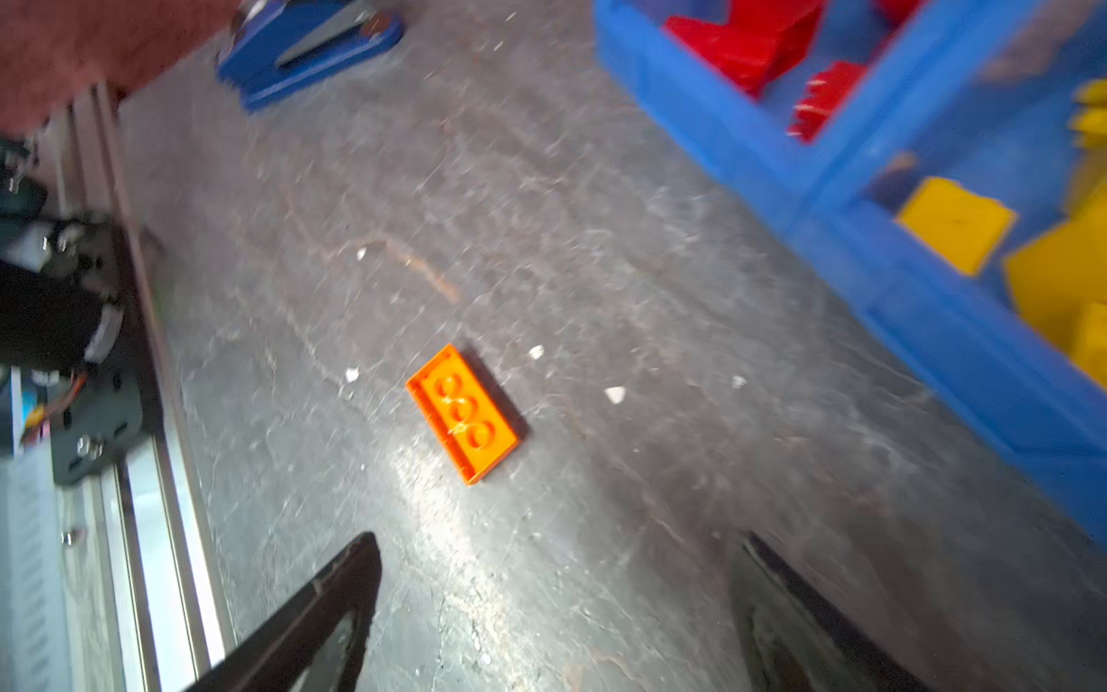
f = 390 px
### Would the oblong orange lego at (478,438) be narrow enough for fingers opened to 0.7 inches?
no

### Tell me whether the yellow brick at (959,222) needs to go down or up in the image to reach the oblong orange lego at (478,438).
down

### Which way must the yellow brick at (959,222) move to reach the oblong orange lego at (478,438), left or right?
left

